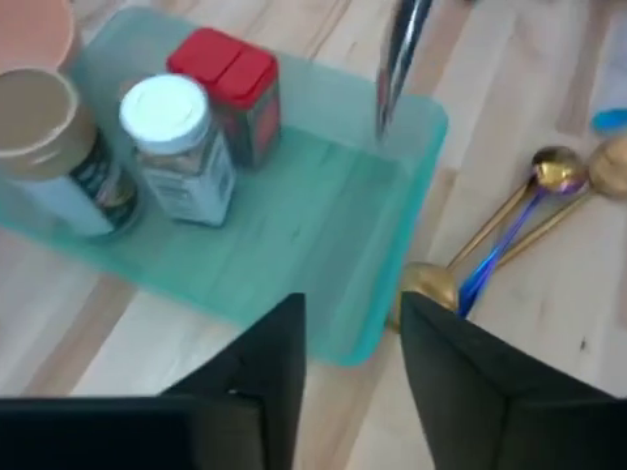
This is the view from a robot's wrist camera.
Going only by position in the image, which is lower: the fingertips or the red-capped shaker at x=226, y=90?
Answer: In the image, the fingertips appear lower than the red-capped shaker at x=226, y=90.
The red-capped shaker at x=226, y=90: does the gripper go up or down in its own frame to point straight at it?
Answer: The gripper should go up.
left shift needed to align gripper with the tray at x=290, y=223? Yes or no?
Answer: Yes.
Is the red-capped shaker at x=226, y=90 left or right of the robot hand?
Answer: For the red-capped shaker at x=226, y=90, it's left.
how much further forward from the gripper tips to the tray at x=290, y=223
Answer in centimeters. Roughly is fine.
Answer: 21 centimeters from the fingertips.
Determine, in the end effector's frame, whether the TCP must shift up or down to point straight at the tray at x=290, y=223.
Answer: It's down in the gripper's frame.
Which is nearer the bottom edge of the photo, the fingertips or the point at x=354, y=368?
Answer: The point at x=354, y=368 is nearer the bottom of the photo than the fingertips.
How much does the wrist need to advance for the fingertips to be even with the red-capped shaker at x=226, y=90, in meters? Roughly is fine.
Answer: Something like 0.18 meters.
